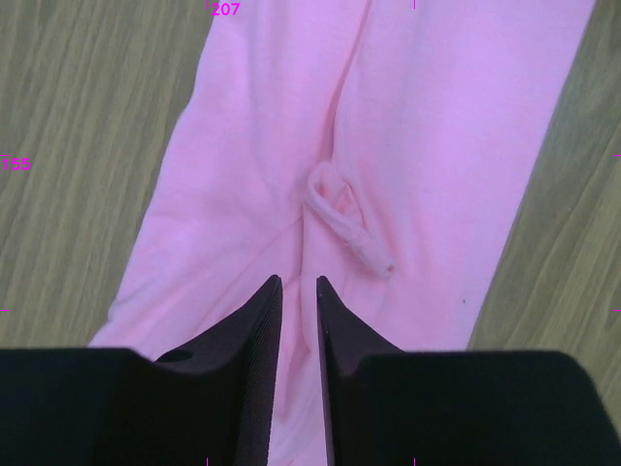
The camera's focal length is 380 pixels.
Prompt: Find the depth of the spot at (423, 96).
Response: 21.8 cm

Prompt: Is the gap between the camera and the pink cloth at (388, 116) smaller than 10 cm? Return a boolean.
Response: false

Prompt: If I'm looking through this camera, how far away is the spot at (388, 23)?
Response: 21.4 cm

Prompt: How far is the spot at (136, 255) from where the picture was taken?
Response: 22.6 cm

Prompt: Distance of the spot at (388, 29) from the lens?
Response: 21.4 cm

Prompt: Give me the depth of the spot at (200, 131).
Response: 21.8 cm

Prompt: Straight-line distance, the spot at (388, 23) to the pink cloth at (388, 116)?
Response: 5.2 cm

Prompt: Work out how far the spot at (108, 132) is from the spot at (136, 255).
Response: 7.4 cm

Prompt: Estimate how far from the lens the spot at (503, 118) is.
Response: 21.9 cm

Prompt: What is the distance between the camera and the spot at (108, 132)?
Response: 22.1 cm

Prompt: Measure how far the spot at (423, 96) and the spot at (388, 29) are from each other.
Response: 4.2 cm

